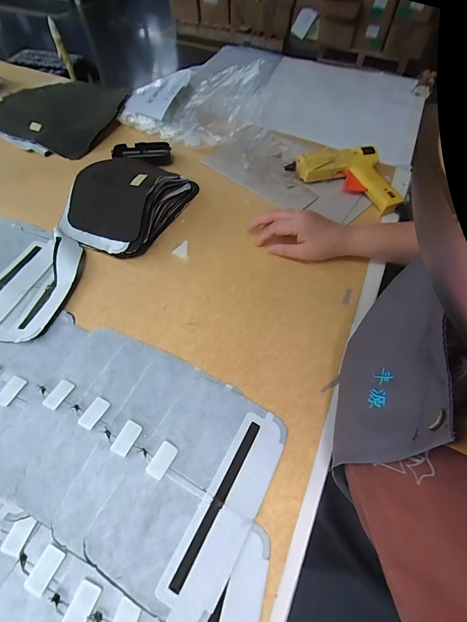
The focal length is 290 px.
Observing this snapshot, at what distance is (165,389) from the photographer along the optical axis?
0.347m

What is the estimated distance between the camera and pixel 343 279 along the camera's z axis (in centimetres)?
45.0

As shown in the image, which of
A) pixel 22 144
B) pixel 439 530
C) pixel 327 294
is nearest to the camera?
pixel 439 530

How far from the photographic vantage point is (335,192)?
0.552 meters

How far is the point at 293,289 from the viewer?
437 mm

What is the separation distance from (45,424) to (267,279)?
1.095ft

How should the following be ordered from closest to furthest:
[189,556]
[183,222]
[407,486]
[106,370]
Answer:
[407,486] < [189,556] < [106,370] < [183,222]

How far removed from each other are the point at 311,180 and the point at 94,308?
44.5 cm

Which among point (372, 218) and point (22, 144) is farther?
point (22, 144)

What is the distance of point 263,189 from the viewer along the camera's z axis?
55.5 cm

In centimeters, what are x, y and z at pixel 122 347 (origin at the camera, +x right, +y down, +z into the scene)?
(-14.2, 4.7, 37.4)

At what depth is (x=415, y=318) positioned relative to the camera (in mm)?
265

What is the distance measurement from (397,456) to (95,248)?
0.463 meters

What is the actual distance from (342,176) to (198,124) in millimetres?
311

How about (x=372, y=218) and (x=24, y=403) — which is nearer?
(x=24, y=403)

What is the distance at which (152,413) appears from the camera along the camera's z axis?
1.084 feet

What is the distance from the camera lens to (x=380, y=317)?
309mm

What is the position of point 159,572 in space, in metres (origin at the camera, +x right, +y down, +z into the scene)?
(-0.065, 0.231, 0.257)

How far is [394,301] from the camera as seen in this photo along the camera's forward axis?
31.1 centimetres

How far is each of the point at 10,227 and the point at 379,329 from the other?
0.562 meters

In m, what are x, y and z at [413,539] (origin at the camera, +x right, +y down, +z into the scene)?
(0.106, 0.135, 0.171)

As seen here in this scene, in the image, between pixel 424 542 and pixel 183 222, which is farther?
pixel 183 222

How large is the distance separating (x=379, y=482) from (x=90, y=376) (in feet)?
1.037
